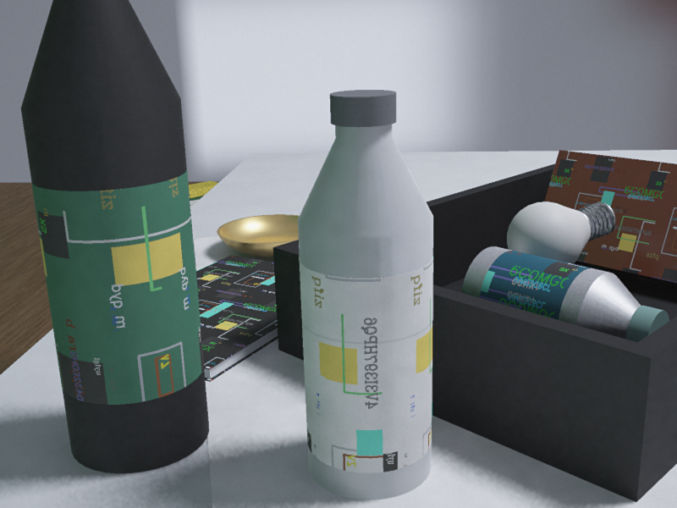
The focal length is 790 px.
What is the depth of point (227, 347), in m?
0.537
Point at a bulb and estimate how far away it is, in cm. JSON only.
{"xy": [558, 229], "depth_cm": 55.3}
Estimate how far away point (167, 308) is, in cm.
39.7
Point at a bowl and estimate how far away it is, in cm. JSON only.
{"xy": [260, 233], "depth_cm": 81.0}
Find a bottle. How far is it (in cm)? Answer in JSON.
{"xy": [366, 308], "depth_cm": 35.4}
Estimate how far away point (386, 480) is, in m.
0.382
